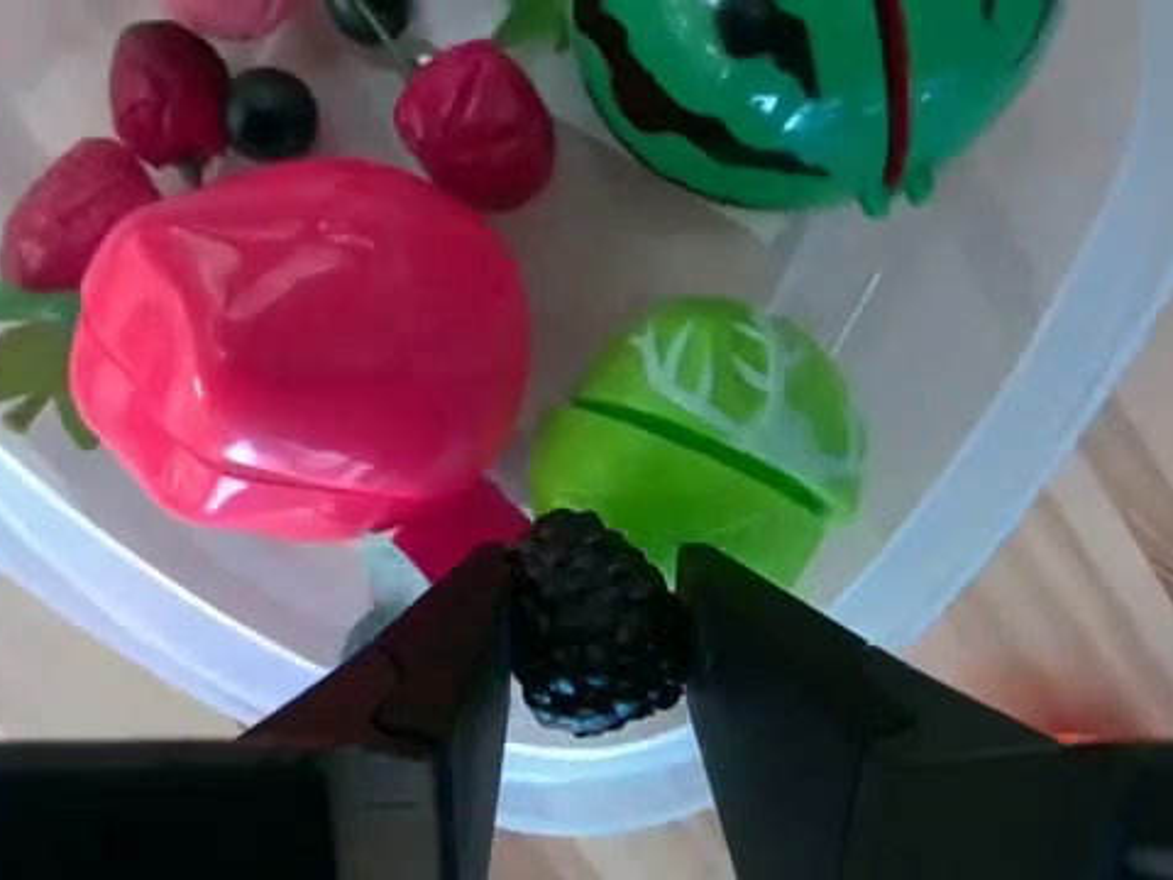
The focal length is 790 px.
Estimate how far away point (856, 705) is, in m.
0.064
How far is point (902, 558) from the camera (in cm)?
12.9
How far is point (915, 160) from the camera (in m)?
0.097
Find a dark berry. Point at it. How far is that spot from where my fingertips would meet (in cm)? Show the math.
Where the fingertips would meet: at (610, 589), depth ≈ 11.0 cm
Dark berry: at (272, 108), depth ≈ 12.9 cm
Ahead = object depth − fingertip depth = 12.9 − 11.0 = 1.9 cm
Right of the fingertips ≈ -5.3 cm
Down from the fingertips ≈ -7.5 cm
Total distance = √(ahead² + right² + down²) = √(1.9² + (-5.3)² + (-7.5)²) = 9.4 cm
